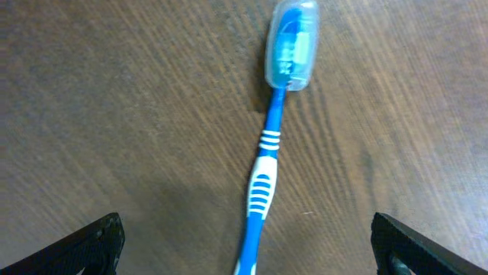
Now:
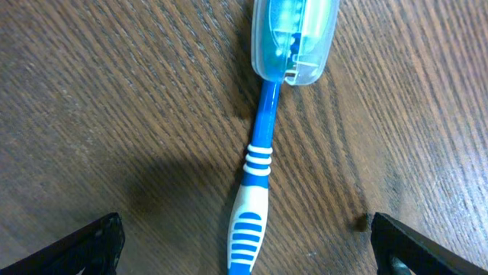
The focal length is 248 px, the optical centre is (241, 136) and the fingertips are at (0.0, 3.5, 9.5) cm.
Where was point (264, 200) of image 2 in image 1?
[274, 166]
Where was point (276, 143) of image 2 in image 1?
[282, 130]
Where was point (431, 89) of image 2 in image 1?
[388, 94]
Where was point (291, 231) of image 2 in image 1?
[293, 195]
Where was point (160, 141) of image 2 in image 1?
[205, 128]
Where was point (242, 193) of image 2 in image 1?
[258, 161]
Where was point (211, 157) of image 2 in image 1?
[238, 139]
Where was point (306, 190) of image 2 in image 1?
[304, 164]
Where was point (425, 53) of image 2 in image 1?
[383, 70]
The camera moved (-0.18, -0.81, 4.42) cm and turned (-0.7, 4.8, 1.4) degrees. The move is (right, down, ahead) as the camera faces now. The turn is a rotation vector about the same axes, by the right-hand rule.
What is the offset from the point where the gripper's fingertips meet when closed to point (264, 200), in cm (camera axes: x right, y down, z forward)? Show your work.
In image 1: (274, 166)
Lens distortion: small
Without the rotation = (274, 166) rotated by (0.7, -4.8, -1.4) degrees = (254, 162)
Shift in y = 162 − 200 = -38 px
Pixels from centre = 162 − 136 = 26 px
Depth = (focal length × move down − pixels from centre × move ahead) / shift = (248 × (-0.81) − 26 × 4.42) / (-38) = (-200.88 − 114.92) / (-38) = -315.8 / (-38) = 8.3 cm
Right of the camera = (x − centre x) × depth / focal length = (264 − 241) × 8.3 / 248 = 0.8 cm
Down from the camera = (y − centre y) × depth / focal length = (200 − 136) × 8.3 / 248 = 2.1 cm
Offset = (right, down, depth) − fingertips = (0.8, 2.1, 8.3) − (0.0, 3.5, 9.5) = (0.8, -1.4, -1.2) cm
Between the fingers? maybe
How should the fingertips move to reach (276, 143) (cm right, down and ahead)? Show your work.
In image 1: (282, 130)
Lens distortion: small
Without the rotation = (282, 130) rotated by (0.7, -4.8, -1.4) degrees = (261, 126)
Shift in y = 126 − 143 = -17 px
Pixels from centre = 126 − 136 = -10 px
Depth = (focal length × move down − pixels from centre × move ahead) / shift = (248 × (-0.81) − (-10) × 4.42) / (-17) = (-200.88 − (-44.2)) / (-17) = -156.68 / (-17) = 9.2 cm
Right of the camera = (x − centre x) × depth / focal length = (276 − 241) × 9.2 / 248 = 1.3 cm
Down from the camera = (y − centre y) × depth / focal length = (143 − 136) × 9.2 / 248 = 0.3 cm
Offset = (right, down, depth) − fingertips = (1.3, 0.3, 9.2) − (0.0, 3.5, 9.5) = (1.3, -3.2, -0.3) cm
Between the fingers? no
